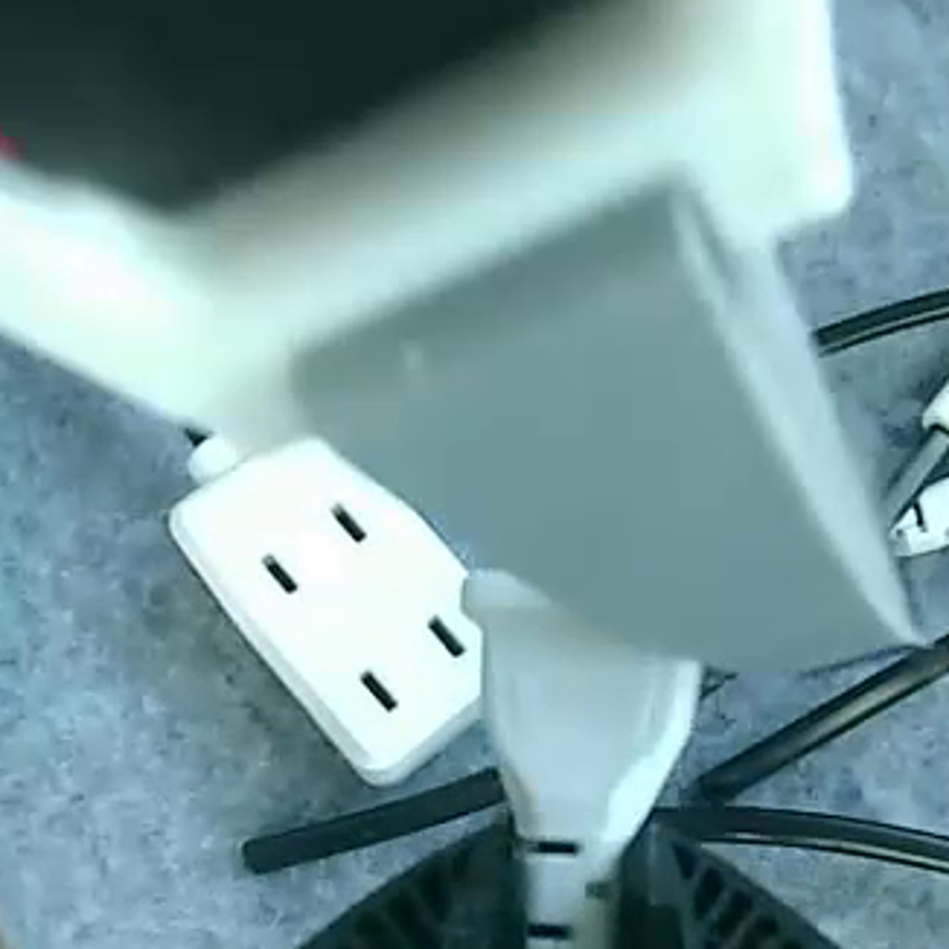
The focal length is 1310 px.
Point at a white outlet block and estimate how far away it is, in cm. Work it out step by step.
Position in the image: (330, 574)
Endpoints: (242, 464), (459, 730)
Size in pixels = sqrt((459 - 242)**2 + (730 - 464)**2) = 343 px
Physical size ~ 5.0 cm
Distance from the camera = focal length * physical size / size in pixels = 1310 * 5.0 / 343 = 19.1 cm
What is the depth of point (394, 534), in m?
0.188
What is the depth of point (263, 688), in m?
0.198
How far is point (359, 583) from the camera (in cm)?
18.5
